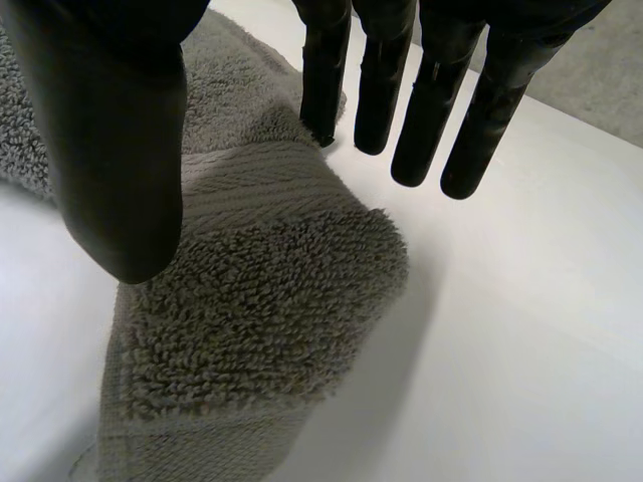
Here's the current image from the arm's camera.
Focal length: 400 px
[request] Please compute the straight-line distance between pixel [500, 308] and pixel [462, 211]. (Unit: cm)
[reply] approx 7.8 cm
[request] Is it pixel [626, 167] or pixel [388, 160] that's closer to the camera?
[reply] Pixel [388, 160], it seems.
[request] Please determine how far apart pixel [531, 152] and pixel [388, 160] are. (Unit: cm)
[reply] That's roughly 20.0 cm.
[request] Measured from the camera, is pixel [531, 152] farther than pixel [527, 413]?
[reply] yep
[request] How far is it from pixel [612, 240] over to pixel [527, 413], in cm?
[reply] That's roughly 20.6 cm.
[request] Say the depth of pixel [500, 308]. (Unit: cm)
[reply] 19.0 cm from the camera.
[request] Which has the larger distance to the camera, pixel [462, 211] or pixel [612, 240]?
[reply] That would be pixel [612, 240].
